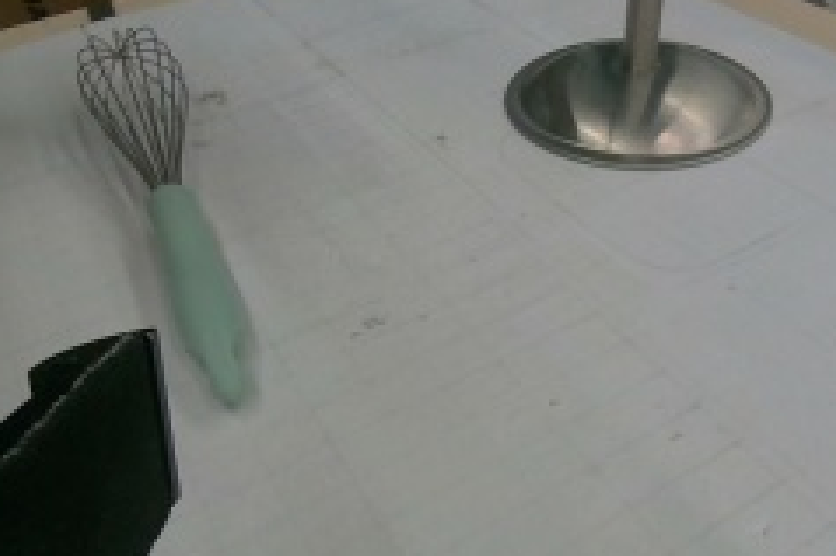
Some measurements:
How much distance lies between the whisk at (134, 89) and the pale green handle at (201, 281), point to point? ~23.7 centimetres
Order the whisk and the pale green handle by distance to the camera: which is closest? That's the pale green handle.
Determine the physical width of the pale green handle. Roughly 2.6 centimetres.
